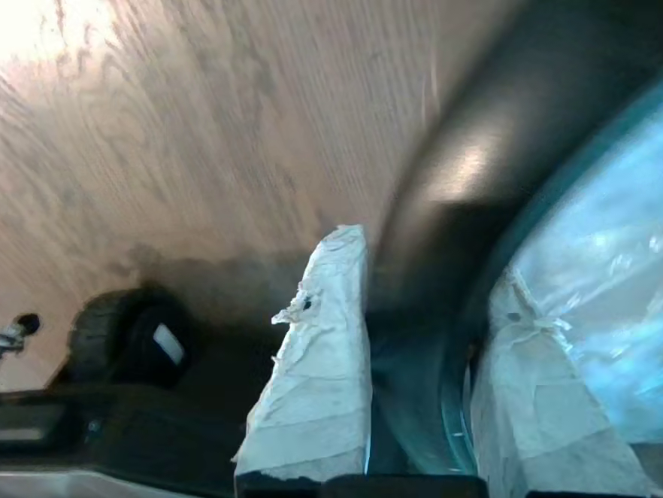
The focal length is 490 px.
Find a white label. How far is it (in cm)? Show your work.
Location: (167, 341)
Edge pixels: (156, 329), (182, 358)
Size in the image = √((182 - 156)² + (358 - 329)²) = 39 px
Actual size ≈ 4.6 cm
Distance = focal length × actual size / size in the image = 490 × 4.6 / 39 = 57.8 cm
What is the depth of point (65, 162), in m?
0.494
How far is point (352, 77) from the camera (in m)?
0.394
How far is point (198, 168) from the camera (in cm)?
47.2
